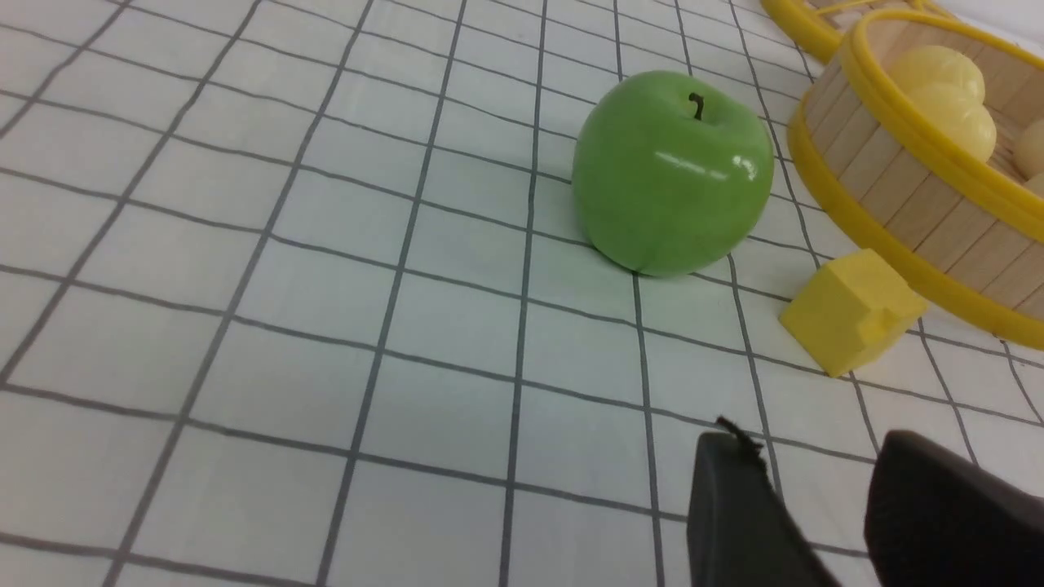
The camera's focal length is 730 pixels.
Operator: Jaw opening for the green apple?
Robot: 7.6 centimetres.
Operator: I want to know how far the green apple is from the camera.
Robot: 26.4 centimetres.
